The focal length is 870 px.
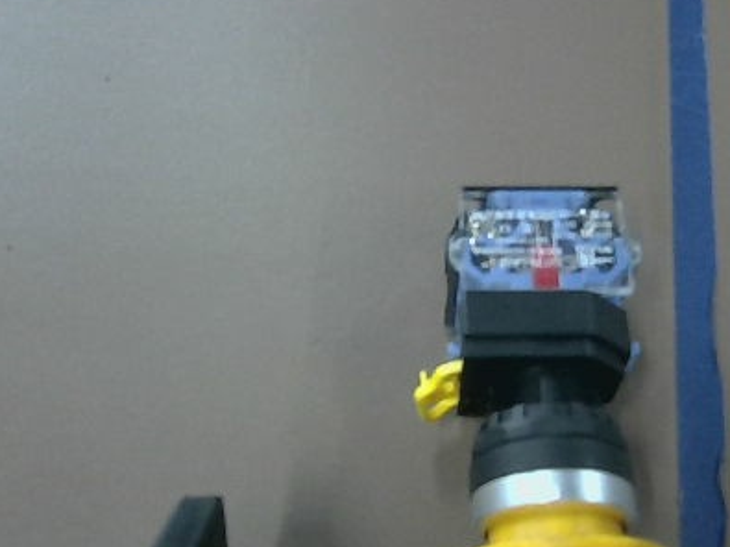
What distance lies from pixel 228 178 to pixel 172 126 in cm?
2.2

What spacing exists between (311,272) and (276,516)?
0.06 metres

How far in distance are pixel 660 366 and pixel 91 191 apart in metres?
0.14

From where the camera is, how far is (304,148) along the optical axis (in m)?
0.21

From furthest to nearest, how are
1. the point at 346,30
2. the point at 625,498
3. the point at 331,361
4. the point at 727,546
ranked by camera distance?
the point at 346,30, the point at 331,361, the point at 727,546, the point at 625,498

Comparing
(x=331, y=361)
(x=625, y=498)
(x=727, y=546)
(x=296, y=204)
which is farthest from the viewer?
(x=296, y=204)

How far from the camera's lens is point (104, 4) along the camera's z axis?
0.797 ft

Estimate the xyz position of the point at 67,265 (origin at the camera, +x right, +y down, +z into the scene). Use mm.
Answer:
(-68, -2, 202)

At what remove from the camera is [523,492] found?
5.51 inches

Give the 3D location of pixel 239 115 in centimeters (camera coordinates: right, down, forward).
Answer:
(-3.1, -4.0, 22.1)

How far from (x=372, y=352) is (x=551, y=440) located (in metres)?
0.05

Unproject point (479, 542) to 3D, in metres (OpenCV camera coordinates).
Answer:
(0.022, 0.052, 0.165)

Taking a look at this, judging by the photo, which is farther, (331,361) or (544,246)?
(331,361)

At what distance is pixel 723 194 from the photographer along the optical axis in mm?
202

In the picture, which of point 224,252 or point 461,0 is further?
point 461,0

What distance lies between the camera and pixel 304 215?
0.674 ft

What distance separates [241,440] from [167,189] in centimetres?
6.7

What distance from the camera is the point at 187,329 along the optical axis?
0.630 feet

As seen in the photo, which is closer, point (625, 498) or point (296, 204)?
point (625, 498)

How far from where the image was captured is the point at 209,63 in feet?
0.76

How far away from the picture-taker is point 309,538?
0.17 m

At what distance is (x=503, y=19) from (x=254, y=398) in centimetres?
12.3

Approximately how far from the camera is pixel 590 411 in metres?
0.15
